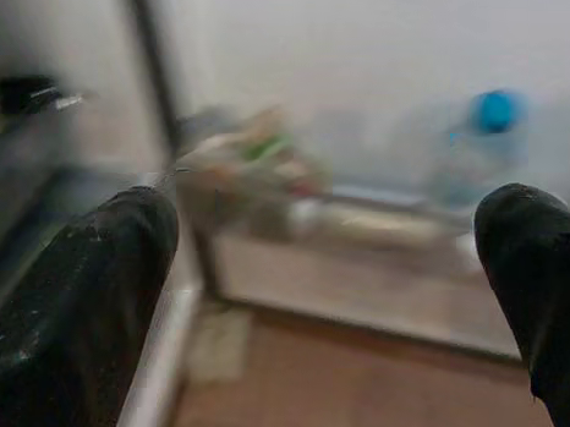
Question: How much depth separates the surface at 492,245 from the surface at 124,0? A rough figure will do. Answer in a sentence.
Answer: The camera's distance to the surface at 124,0 is greater than its distance to the surface at 492,245 by 39 cm.

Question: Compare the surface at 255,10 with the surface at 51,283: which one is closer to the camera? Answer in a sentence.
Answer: The surface at 255,10 and the surface at 51,283 differ in depth, and the closer of them is the surface at 51,283.

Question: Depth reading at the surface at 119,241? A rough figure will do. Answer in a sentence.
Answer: The surface at 119,241 is at a depth of 8 cm.

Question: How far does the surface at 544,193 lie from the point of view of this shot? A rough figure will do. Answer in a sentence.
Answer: The surface at 544,193 has a depth from the camera of 9 cm.

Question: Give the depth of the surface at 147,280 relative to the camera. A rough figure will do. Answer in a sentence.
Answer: From where the picture was taken, the surface at 147,280 is about 9 cm away.

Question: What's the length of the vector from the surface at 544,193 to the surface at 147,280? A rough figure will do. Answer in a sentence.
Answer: The actual distance between the surface at 544,193 and the surface at 147,280 is close to 7 cm.

